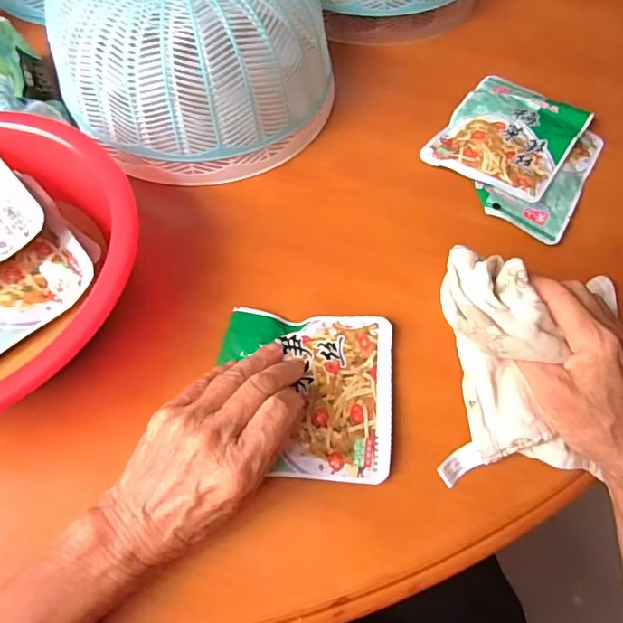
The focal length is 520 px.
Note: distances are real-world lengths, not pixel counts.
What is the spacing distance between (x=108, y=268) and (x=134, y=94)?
5.82 inches

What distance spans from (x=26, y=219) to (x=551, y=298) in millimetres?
341

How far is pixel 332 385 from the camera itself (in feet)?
1.153

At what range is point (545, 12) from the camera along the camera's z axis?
0.518 metres

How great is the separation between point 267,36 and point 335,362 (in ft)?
0.822

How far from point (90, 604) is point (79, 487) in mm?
116

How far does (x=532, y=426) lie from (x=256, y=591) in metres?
0.192

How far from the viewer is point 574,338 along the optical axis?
1.020 feet

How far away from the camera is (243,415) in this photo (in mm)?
292

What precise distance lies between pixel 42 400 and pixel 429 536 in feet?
0.873

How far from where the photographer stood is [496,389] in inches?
13.22

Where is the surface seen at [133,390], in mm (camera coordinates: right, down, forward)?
(-123, 54, 378)

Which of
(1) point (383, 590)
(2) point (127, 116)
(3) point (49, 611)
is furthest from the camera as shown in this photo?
(2) point (127, 116)

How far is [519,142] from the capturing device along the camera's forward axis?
0.439 m

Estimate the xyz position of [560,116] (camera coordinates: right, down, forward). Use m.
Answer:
(0.234, -0.183, 0.459)

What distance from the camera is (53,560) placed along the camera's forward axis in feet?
0.931

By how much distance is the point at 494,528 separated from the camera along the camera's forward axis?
0.332 metres

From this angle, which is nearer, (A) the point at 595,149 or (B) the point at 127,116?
(B) the point at 127,116

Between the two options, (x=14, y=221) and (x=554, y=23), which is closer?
(x=14, y=221)

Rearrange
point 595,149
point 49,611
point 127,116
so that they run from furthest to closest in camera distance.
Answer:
point 595,149 > point 127,116 > point 49,611

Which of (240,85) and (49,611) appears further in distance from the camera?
(240,85)

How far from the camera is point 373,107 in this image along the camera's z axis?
0.491 m

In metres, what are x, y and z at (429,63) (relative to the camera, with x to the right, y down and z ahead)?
(0.125, -0.260, 0.520)
